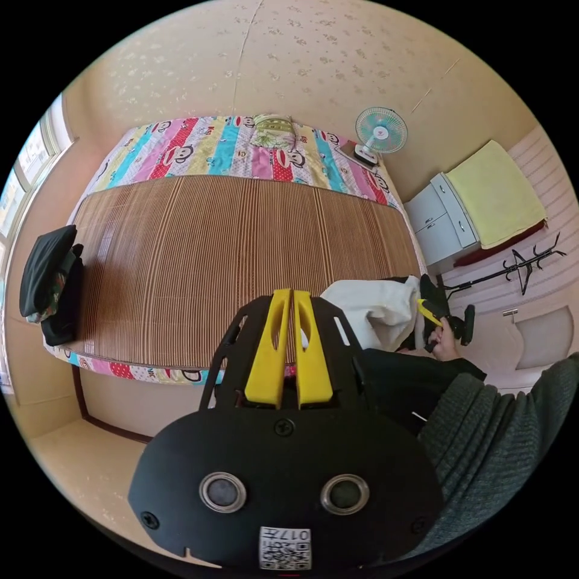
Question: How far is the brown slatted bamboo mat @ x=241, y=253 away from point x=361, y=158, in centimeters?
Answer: 109.2 centimeters

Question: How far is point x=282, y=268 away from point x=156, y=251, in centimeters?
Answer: 45.7 centimeters

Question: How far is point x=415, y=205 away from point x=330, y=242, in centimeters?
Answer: 162.4 centimeters

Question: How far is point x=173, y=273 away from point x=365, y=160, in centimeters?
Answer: 131.8 centimeters

